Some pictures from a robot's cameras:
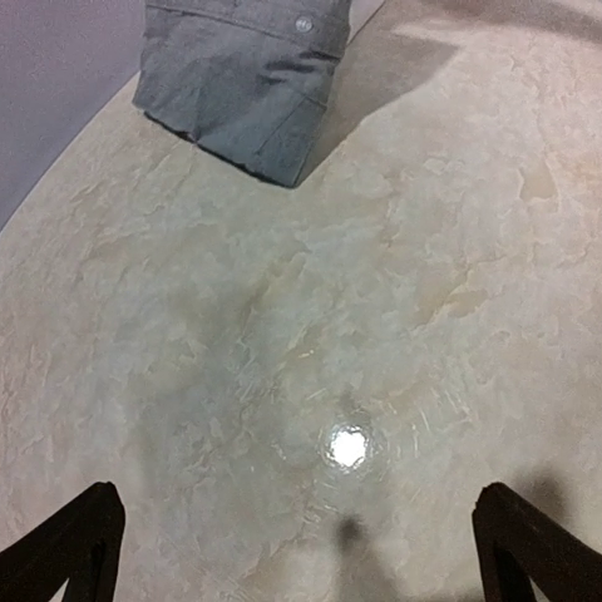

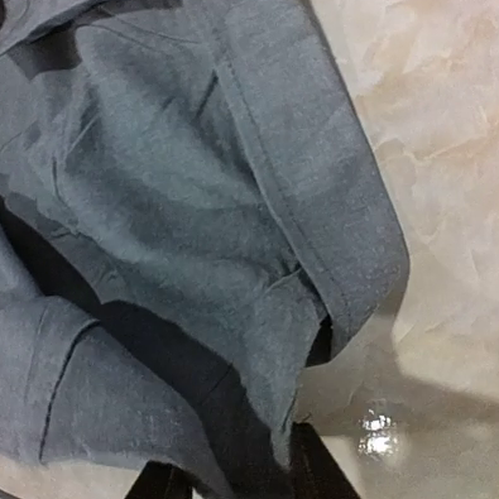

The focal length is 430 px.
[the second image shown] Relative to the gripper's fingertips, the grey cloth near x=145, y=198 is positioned 3.8 cm to the left, 2.0 cm up and 10.7 cm forward.
